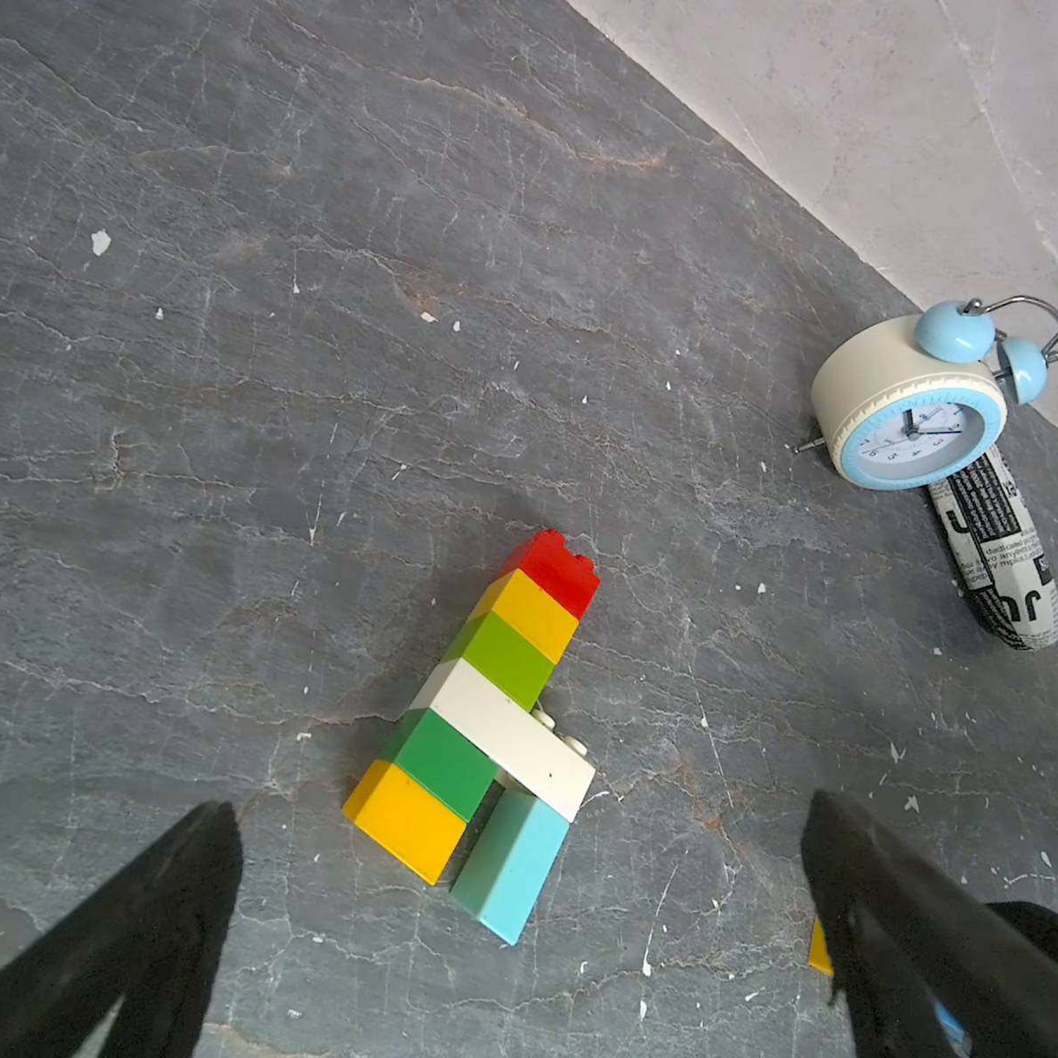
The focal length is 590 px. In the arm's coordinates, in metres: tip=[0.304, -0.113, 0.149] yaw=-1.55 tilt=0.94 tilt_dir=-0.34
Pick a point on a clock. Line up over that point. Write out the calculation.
Clock: at (907, 421)
Spot straight below the gripper: (377, 803)
Offset right in the picture ≈ 0.262 m
Offset up in the picture ≈ 0.168 m
Picture right, in the arm's axes = (cos(yaw), sin(yaw)) = (cos(-1.55), sin(-1.55)) = (0.021, -1.000)
Picture up, in the arm's axes = (-sin(yaw), cos(yaw)) = (1.000, 0.021)
Move = offset right * picture right + offset up * picture up = 0.262 * (0.021, -1.000) + 0.168 * (1.000, 0.021) = (0.174, -0.258) m
Goal = tip + move = (0.304, -0.113) + (0.174, -0.258) = (0.478, -0.371) m
Distance to move = sqrt(0.174^2 + (-0.258)^2) = 0.311 m
Lined up before the move (within 0.02 m)? 0.311 >= 0.02, so no
